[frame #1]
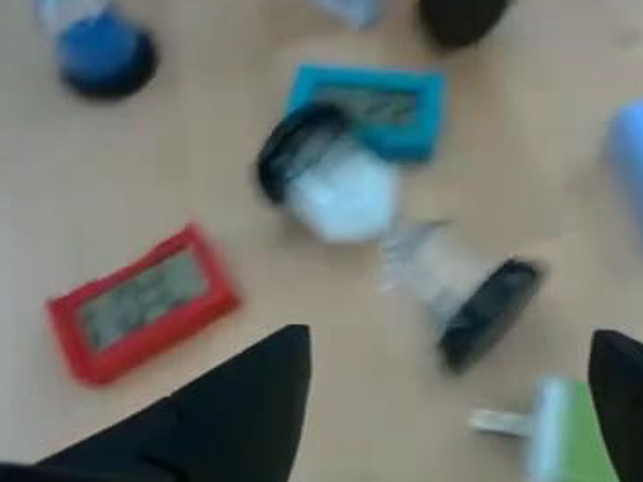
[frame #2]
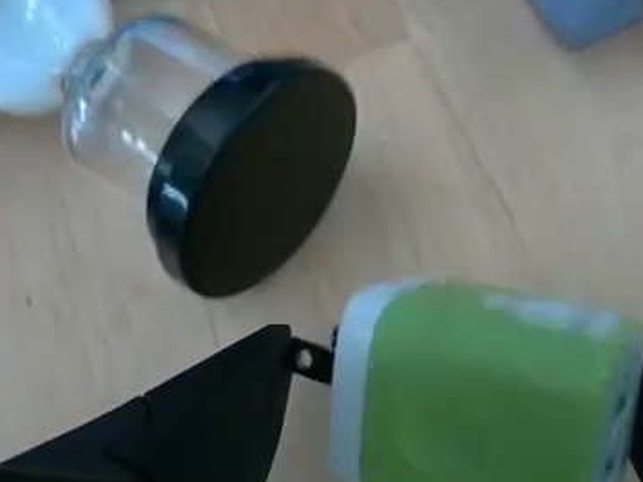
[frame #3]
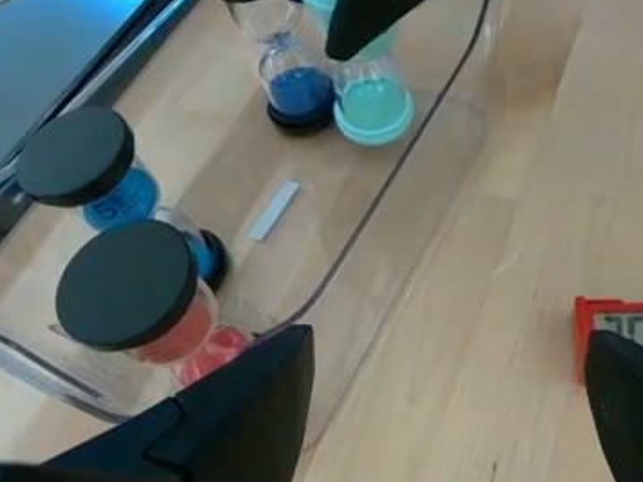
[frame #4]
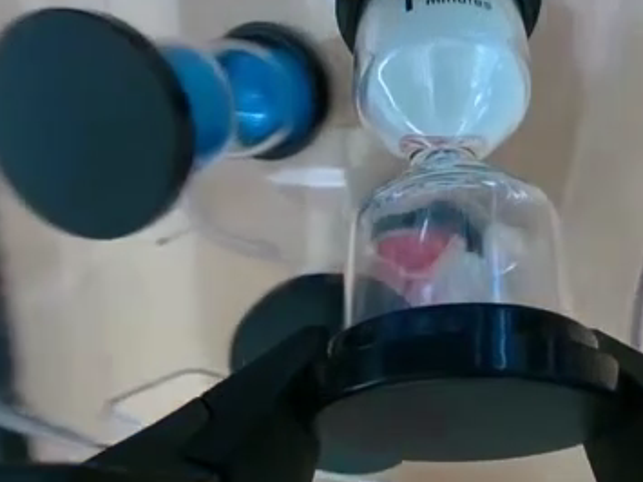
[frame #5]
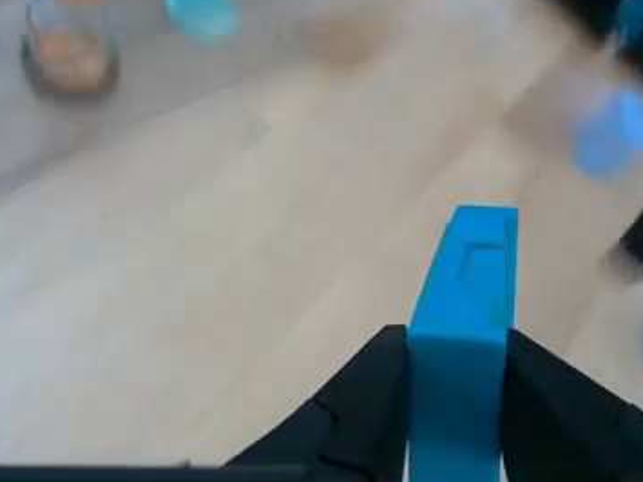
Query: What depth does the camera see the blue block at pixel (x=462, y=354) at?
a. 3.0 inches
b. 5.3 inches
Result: a.
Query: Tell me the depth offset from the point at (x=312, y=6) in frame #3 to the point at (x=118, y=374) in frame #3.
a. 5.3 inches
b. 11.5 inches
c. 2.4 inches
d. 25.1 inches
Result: c.
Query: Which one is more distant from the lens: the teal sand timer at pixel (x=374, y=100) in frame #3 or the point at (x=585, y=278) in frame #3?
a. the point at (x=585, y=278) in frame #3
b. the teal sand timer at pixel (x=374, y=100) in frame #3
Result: b.
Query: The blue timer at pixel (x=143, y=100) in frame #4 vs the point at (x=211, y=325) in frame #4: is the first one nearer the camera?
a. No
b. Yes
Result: b.
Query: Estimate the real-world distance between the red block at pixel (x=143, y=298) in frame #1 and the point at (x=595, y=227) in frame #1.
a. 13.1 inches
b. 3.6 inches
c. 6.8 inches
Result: c.
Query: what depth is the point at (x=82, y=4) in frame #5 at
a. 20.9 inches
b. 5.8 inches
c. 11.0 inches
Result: c.
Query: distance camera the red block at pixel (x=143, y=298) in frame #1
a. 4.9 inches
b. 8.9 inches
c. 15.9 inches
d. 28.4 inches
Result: b.
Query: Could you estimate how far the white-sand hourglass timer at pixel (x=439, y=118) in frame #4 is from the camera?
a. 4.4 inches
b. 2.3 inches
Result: a.
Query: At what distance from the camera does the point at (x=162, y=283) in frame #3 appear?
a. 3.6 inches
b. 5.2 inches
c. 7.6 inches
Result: c.
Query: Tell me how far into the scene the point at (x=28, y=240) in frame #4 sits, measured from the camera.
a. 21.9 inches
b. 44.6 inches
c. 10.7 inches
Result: c.
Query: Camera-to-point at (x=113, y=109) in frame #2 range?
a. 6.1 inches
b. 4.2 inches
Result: b.
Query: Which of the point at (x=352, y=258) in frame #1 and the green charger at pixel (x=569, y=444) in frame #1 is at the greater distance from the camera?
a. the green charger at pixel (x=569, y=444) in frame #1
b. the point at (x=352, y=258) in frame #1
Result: b.
